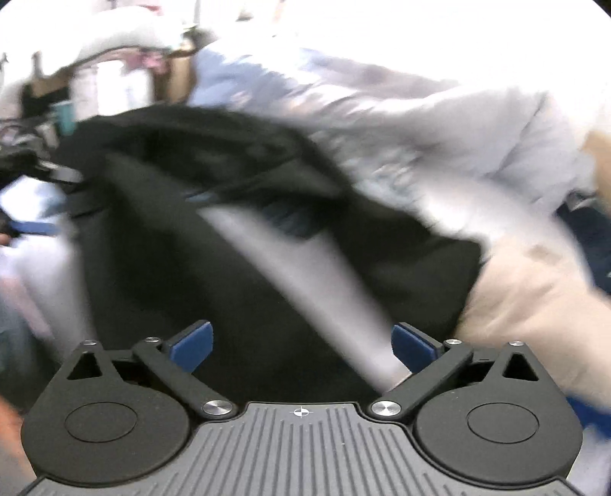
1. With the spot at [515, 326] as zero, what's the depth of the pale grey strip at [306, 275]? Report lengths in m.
0.118
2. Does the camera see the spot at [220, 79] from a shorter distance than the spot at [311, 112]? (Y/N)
N
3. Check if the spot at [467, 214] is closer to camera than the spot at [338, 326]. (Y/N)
N
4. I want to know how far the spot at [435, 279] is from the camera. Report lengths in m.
0.344
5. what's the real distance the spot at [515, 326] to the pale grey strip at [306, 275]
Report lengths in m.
0.250
